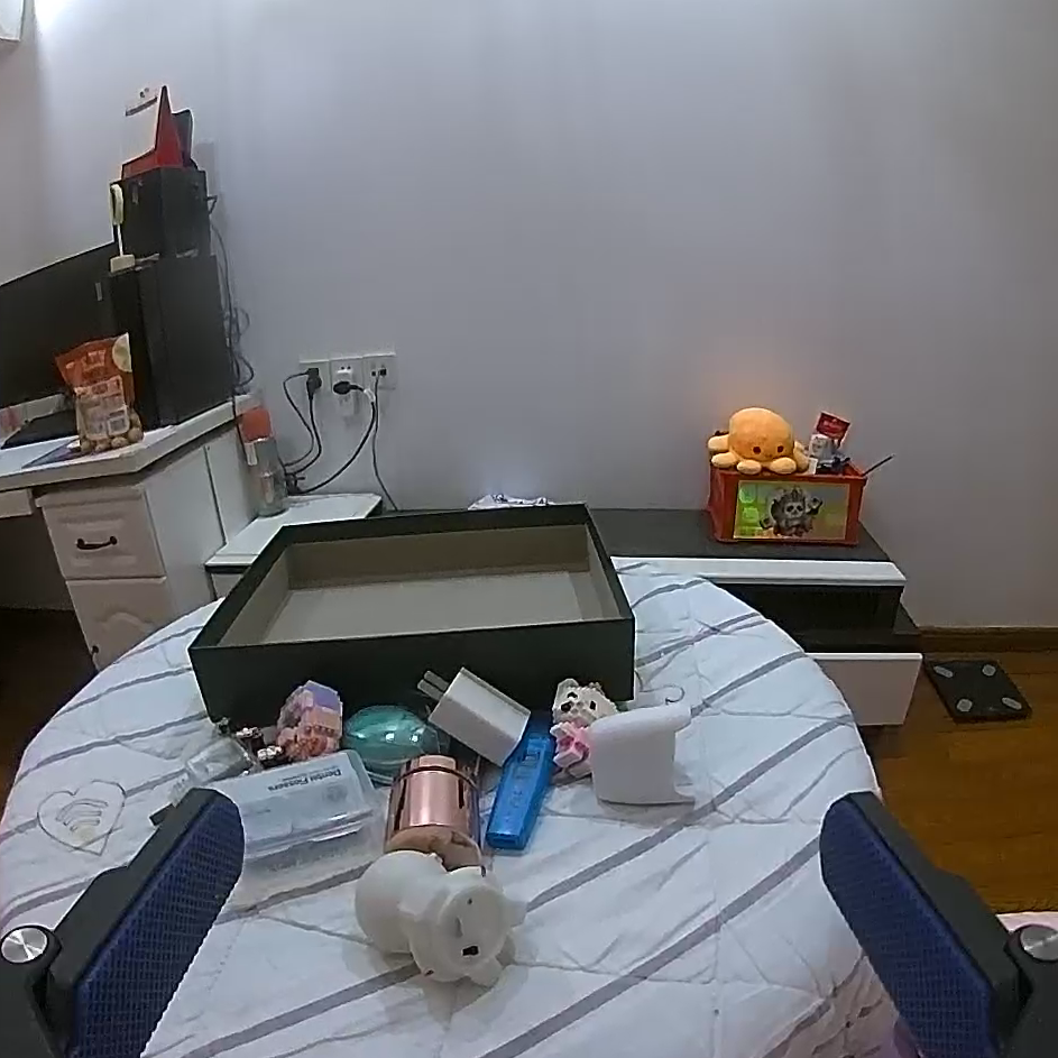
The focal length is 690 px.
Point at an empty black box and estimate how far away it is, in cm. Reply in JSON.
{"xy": [429, 596], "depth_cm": 58.0}
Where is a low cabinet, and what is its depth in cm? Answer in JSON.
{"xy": [765, 561], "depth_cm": 134.0}
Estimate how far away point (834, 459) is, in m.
1.438
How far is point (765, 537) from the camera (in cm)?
141.5
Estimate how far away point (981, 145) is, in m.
1.121
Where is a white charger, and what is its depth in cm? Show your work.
Location: (479, 710)
Edge pixels: (423, 680), (518, 741)
Apparent size = sqrt((518 - 423)**2 + (741 - 680)**2) = 113 px
Real size ~ 6.5 cm
Distance = focal length * real size / apparent size = 690 * 6.5 / 113 = 39.7 cm
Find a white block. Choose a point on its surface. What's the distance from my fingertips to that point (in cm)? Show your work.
Where the fingertips would meet: pixel (532, 794), depth ~ 12.9 cm
White block: pixel (633, 753), depth ~ 34.7 cm
Forward = object depth - fingertip depth = 34.7 - 12.9 = 21.8 cm
Right of the fingertips ~ 5.4 cm
Down from the fingertips ~ 4.0 cm
Distance = sqrt(forward**2 + right**2 + down**2) = sqrt(21.8**2 + 5.4**2 + 4.0**2) = 22.8 cm
